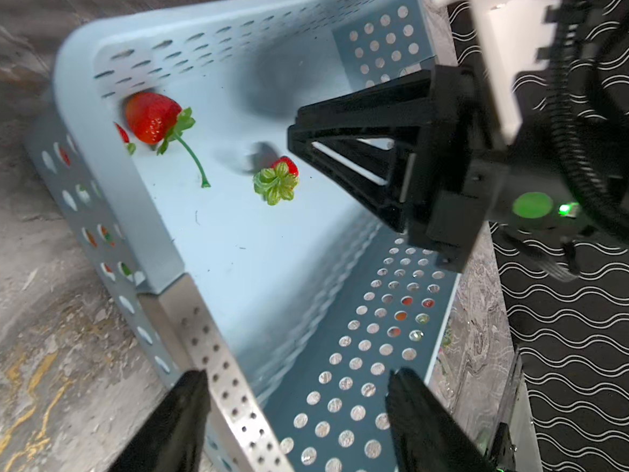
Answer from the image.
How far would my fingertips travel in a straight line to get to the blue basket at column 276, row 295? 5.8 in.
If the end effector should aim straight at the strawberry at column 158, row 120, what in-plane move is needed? Left by 2.8 in, up by 1.4 in.
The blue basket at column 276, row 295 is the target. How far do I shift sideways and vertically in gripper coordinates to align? Left by 0.7 in, down by 3.2 in.
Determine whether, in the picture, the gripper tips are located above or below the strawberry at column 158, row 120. Below.
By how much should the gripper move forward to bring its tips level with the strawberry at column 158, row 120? 4.3 in.
